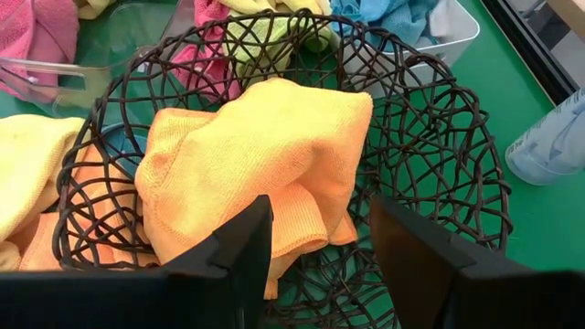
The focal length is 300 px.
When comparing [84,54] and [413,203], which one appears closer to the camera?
[413,203]

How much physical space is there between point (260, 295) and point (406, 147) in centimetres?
25.6

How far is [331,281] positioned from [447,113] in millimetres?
182

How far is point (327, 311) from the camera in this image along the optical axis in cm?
25.6

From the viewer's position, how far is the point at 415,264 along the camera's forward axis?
0.074 meters

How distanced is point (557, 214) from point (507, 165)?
0.067 meters

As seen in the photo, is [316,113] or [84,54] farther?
[84,54]

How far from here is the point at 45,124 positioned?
0.888 ft

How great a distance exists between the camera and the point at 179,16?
441mm

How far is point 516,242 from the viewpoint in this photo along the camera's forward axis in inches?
11.74

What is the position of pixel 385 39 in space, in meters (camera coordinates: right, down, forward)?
(0.087, -0.116, 0.278)

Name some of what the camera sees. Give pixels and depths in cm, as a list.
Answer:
- orange towel (256, 164): 18.7 cm

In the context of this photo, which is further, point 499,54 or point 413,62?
point 499,54

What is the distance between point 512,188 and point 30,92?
55.1 centimetres

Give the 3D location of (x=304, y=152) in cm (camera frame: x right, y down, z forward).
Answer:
(0.8, -0.8, 19.5)

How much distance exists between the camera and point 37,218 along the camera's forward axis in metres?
0.246

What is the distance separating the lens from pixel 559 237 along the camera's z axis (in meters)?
0.303

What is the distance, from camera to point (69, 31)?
0.381 m
